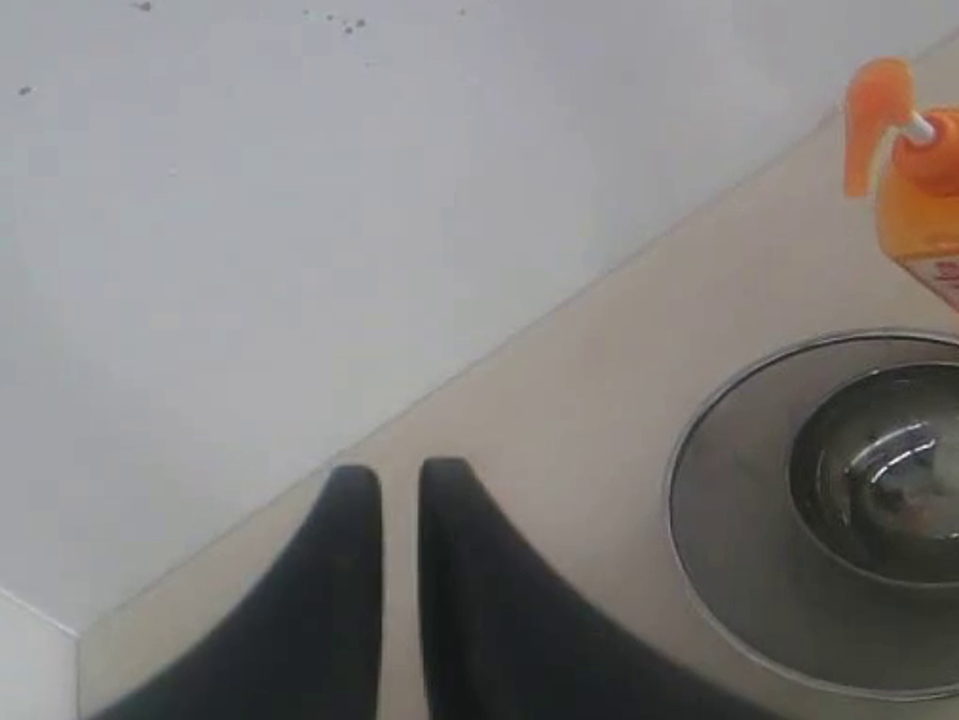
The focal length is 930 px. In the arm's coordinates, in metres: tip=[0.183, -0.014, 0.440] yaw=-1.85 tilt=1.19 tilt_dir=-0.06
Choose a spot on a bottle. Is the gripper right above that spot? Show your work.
Bottle: at (956, 206)
Spot straight below the gripper: below the image
Gap right in the image ≈ 0.145 m
Gap up in the image ≈ 0.274 m
Image right, in the arm's axes = (cos(yaw), sin(yaw)) = (cos(-1.85), sin(-1.85)) = (-0.276, -0.961)
Image up, in the arm's axes = (-sin(yaw), cos(yaw)) = (0.961, -0.276)
Move = gap right × image right + gap up × image up = 0.145 × (-0.276, -0.961) + 0.274 × (0.961, -0.276) = (0.223, -0.215) m
New position = tip + move = (0.183, -0.014) + (0.223, -0.215) = (0.406, -0.229) m
Length of the move = √(0.223² + (-0.215)²) = 0.310 m
Lined up (within 0.02 m)? 0.310 ≥ 0.02, so no
